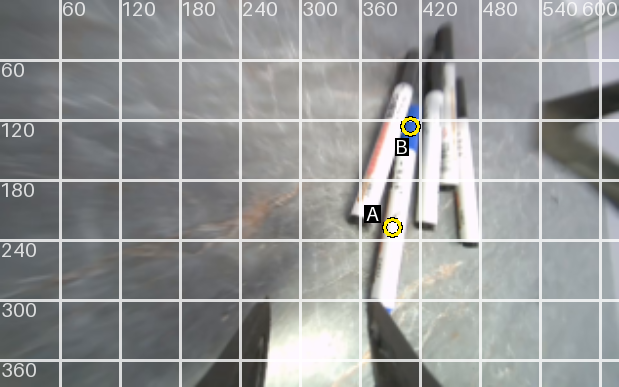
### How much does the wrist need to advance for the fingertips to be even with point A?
Looks like 2.3 in.

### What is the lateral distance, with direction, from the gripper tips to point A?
2.1 in to the right to line up with point A.

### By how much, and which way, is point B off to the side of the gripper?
Maybe 2.9 in to the right.

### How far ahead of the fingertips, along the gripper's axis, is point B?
Roughly 4.0 in ahead of the tips.

